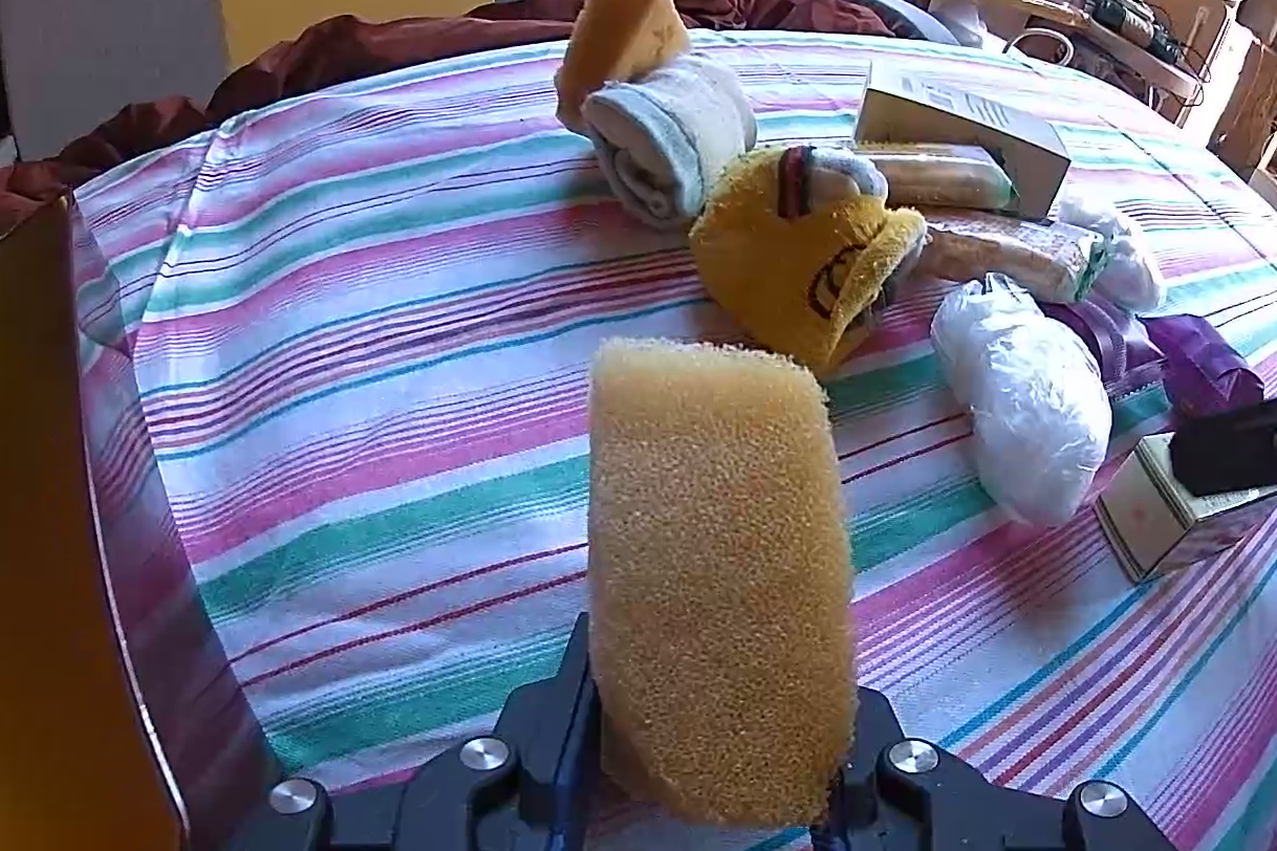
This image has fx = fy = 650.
Q1. Tell me the distance from the viewpoint to the table located at (385, 359). No need to be exact.
A1. 175mm

Q2. Please check if the yellow sponge located at (720, 569)'s width goes beyond 20mm. Yes or no?
A2. yes

Q3. Give me the depth of the yellow sponge located at (720, 569). No need to be exact.
A3. 82mm

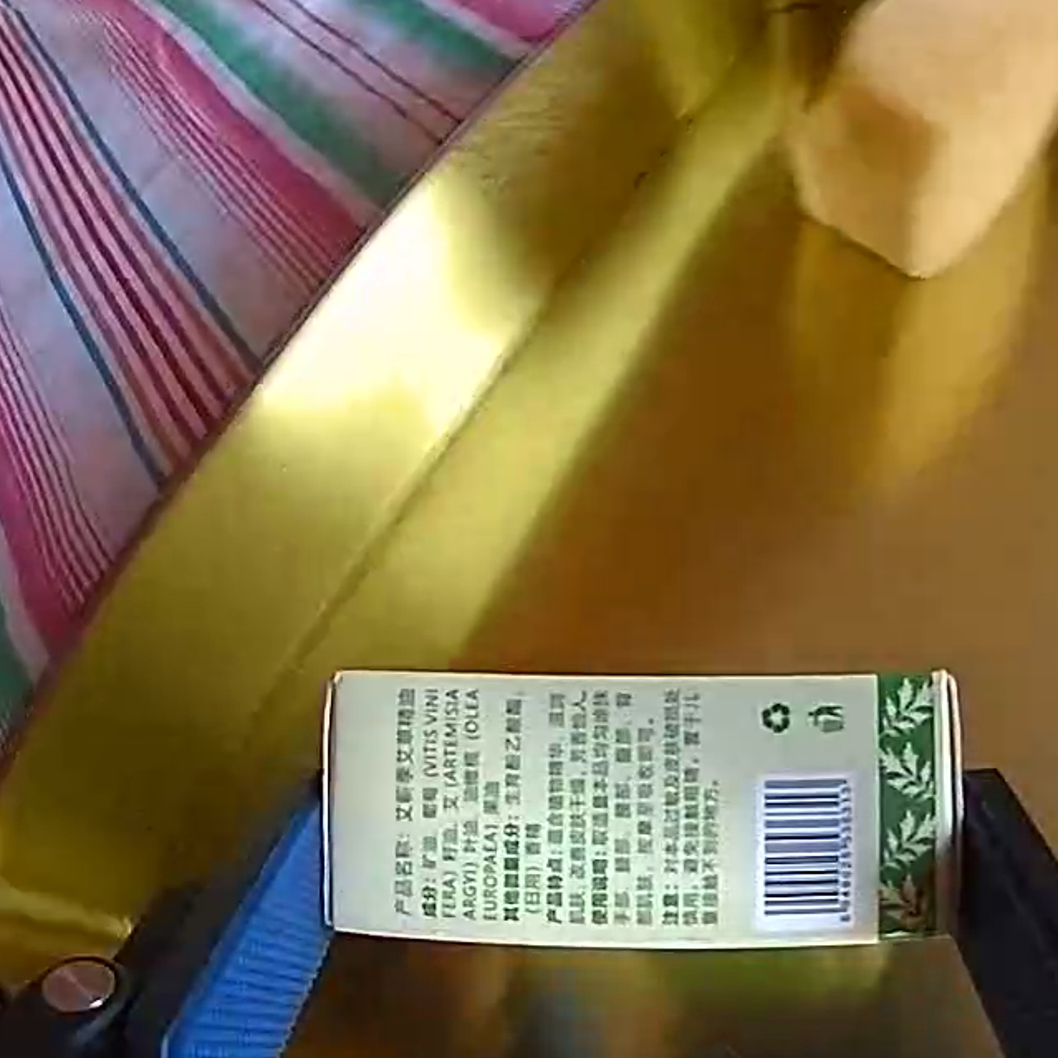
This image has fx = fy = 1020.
Q4. Tell me the distance from the viewpoint to the small printed carton located at (638, 810). No need to be exact.
A4. 104mm

Q5. Please check if the small printed carton located at (638, 810)'s width goes beyond 70mm. Yes or no?
A5. no

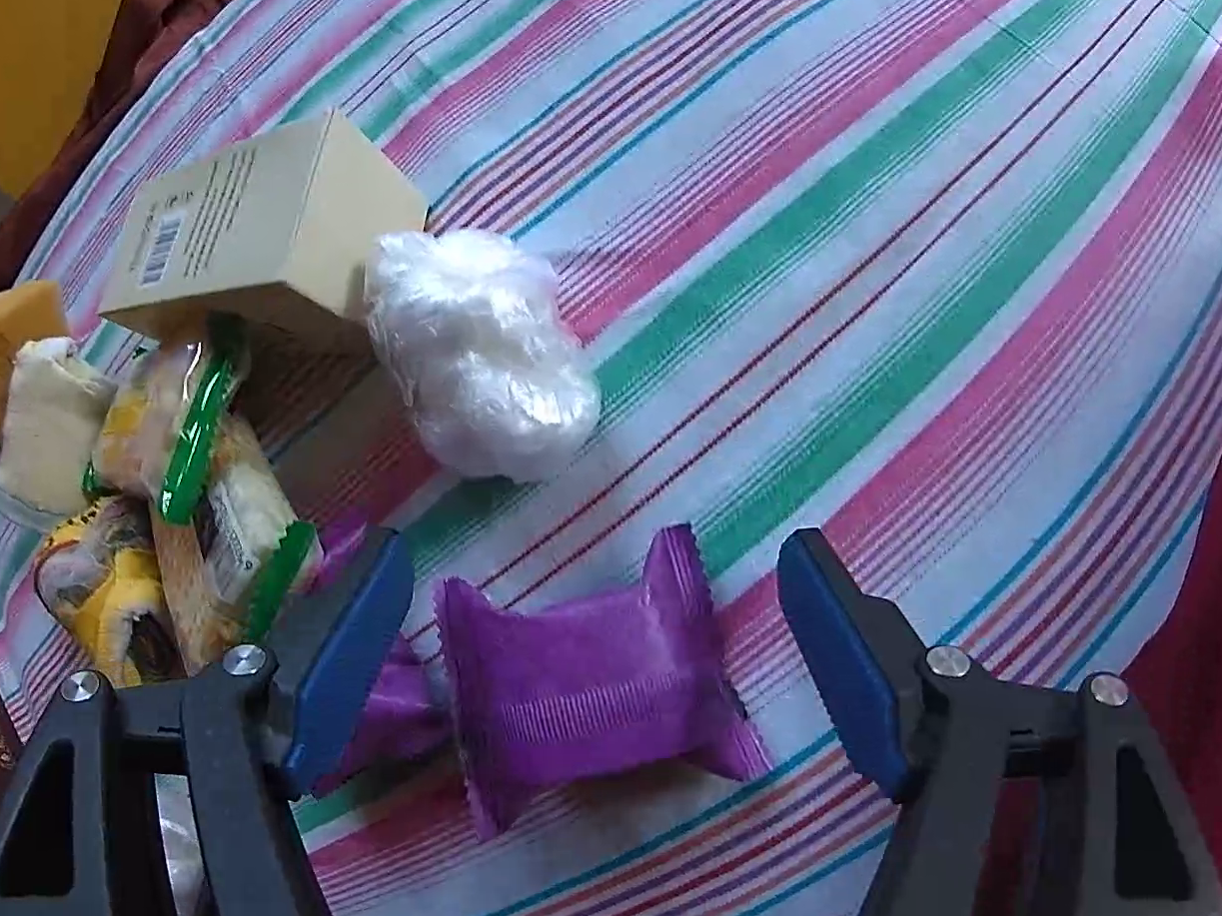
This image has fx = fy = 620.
Q6. Tell me the distance from the viewpoint to the striped bedspread located at (807, 122). No need to be exact.
A6. 152mm

Q7. Please check if the white plastic wad located at (488, 352)'s width goes beyond 24mm. Yes or no?
A7. yes

